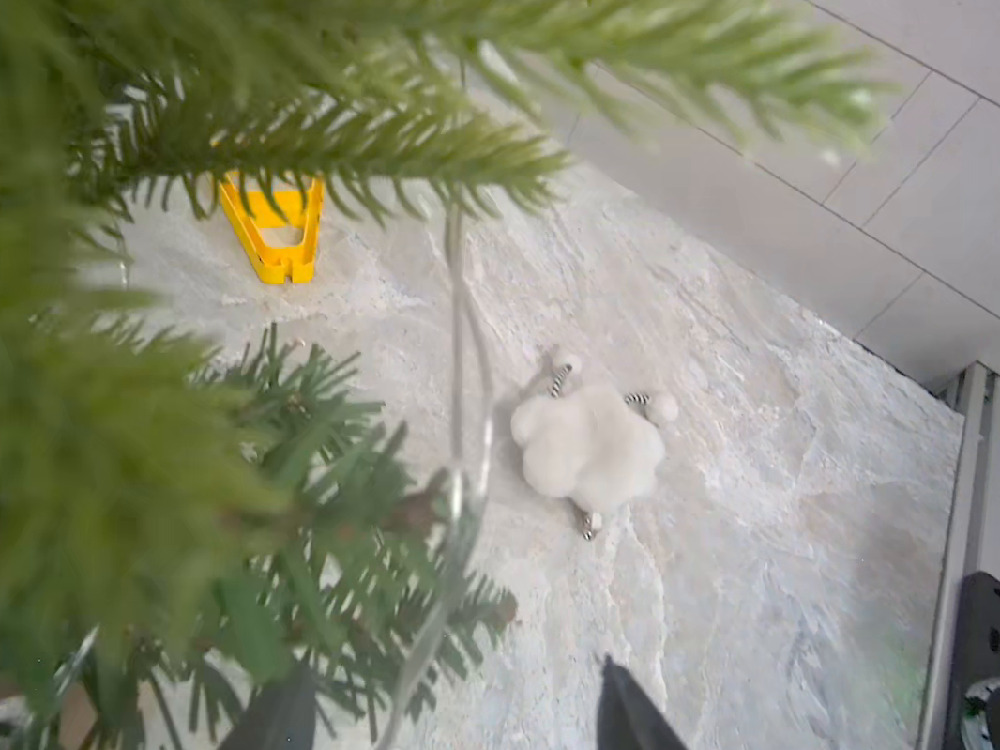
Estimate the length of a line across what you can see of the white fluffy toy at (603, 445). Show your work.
Actual size ≈ 8.4 cm
Opposite edges: (540, 392), (653, 488)
Size in pixels = sqrt((653 - 540)^2 + (488 - 392)^2) = 148 px
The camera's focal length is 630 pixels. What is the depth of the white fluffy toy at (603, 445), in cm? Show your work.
Distance from the camera = focal length * actual size / size in pixels = 630 * 8.4 / 148 = 35.8 cm
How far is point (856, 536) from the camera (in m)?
0.41
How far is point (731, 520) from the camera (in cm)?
39.7
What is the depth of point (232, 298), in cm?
39.0
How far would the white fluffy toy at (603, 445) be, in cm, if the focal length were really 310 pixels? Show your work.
Distance from the camera = focal length * actual size / size in pixels = 310 * 8.4 / 148 = 17.6 cm
